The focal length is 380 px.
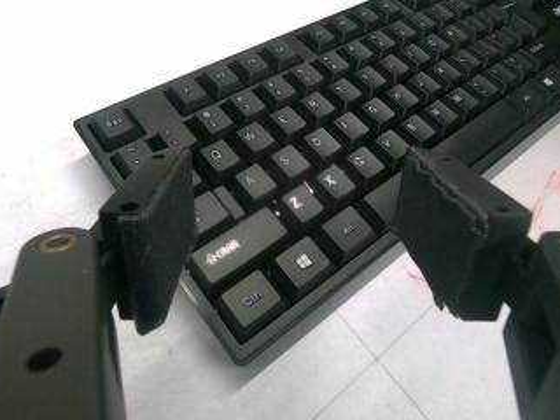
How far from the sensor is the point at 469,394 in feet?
0.466

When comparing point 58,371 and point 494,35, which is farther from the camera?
point 494,35

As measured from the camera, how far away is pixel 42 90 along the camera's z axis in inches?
7.60

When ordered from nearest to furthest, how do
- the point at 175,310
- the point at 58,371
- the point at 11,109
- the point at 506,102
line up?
the point at 58,371
the point at 175,310
the point at 11,109
the point at 506,102

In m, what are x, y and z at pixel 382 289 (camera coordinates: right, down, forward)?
(0.043, 0.033, 0.160)

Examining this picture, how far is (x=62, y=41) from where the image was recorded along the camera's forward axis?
0.214 metres

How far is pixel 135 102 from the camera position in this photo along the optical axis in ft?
0.572

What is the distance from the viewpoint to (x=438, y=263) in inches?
3.61

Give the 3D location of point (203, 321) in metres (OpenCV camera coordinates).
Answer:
(-0.029, 0.042, 0.144)

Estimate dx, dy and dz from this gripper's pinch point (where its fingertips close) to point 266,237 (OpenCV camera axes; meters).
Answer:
(-0.007, 0.015, 0.037)

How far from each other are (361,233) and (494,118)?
0.354ft

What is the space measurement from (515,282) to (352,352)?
0.082m

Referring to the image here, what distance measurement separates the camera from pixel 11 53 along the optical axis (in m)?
0.204

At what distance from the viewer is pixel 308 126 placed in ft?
0.583

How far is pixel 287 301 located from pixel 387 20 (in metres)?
0.186

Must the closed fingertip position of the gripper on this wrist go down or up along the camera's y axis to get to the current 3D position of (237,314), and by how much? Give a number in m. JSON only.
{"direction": "down", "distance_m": 0.040}

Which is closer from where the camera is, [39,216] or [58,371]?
[58,371]

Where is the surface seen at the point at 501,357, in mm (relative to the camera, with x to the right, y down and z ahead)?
(87, 59, 151)

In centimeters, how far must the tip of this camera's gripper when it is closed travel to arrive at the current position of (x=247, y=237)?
4.2

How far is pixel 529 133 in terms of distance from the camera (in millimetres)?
203

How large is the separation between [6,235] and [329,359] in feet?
0.453

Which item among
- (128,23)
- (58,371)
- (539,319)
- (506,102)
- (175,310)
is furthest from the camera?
(128,23)

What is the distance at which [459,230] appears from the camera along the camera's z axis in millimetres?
84

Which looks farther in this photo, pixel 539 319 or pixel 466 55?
pixel 466 55

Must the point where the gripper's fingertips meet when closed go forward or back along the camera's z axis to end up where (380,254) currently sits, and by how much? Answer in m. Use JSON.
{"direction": "forward", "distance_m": 0.046}

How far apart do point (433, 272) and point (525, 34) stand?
225mm

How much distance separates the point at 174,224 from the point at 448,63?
19.1cm
